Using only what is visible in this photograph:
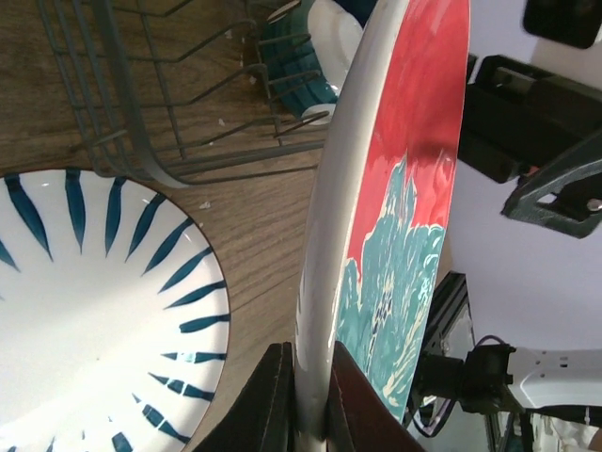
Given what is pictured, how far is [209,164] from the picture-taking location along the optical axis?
0.304 meters

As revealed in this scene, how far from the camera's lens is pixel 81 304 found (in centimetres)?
21.8

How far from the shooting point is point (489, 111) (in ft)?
0.802

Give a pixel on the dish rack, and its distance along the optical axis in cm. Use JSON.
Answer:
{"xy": [169, 94], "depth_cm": 28.0}

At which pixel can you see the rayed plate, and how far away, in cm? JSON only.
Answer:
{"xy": [94, 311], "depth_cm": 22.3}

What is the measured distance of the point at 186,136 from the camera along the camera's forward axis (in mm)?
289

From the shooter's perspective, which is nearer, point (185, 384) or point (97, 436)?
point (97, 436)

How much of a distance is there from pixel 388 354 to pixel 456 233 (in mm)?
673

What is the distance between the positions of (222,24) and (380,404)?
0.347 m

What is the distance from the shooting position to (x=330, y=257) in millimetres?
71

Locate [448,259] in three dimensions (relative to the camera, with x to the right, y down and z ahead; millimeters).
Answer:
(303, 64, 776)

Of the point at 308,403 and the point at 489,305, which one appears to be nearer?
the point at 308,403

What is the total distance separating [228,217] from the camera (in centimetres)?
31.7

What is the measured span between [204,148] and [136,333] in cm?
15.1

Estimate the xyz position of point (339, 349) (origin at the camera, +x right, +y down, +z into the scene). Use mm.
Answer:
(8, 27, 83)

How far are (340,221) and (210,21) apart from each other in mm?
313

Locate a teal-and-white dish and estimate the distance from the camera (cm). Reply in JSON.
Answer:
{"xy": [310, 56], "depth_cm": 30.9}

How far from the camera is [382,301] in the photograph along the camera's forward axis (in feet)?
0.599

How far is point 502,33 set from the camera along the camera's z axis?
0.655 m

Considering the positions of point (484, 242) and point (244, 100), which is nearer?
point (244, 100)
